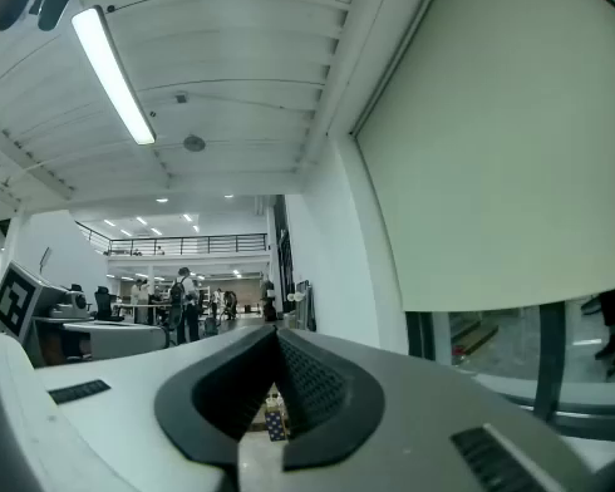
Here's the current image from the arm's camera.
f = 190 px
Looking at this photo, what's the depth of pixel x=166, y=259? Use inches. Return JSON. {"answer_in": 126.7}
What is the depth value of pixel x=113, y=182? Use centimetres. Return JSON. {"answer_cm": 162.8}
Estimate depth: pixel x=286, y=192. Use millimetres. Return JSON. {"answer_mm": 2426}
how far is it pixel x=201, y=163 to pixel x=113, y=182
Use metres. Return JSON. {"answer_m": 1.338}
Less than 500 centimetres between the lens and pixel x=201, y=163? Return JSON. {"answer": true}
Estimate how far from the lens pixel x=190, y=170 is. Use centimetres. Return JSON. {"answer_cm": 190.9}
